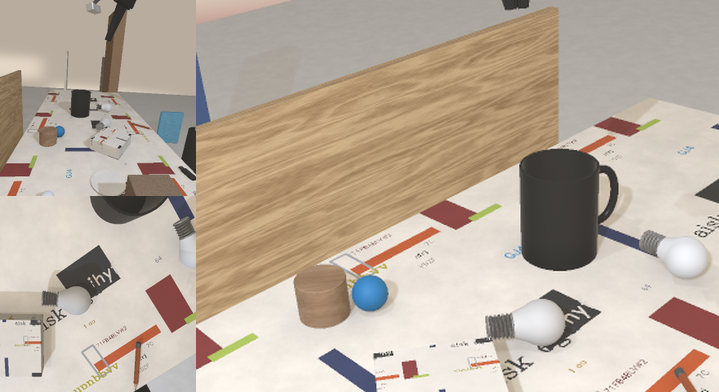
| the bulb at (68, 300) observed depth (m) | 0.399 |
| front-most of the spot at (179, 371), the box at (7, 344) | box at (7, 344) |
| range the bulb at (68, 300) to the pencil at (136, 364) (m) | 0.179 |
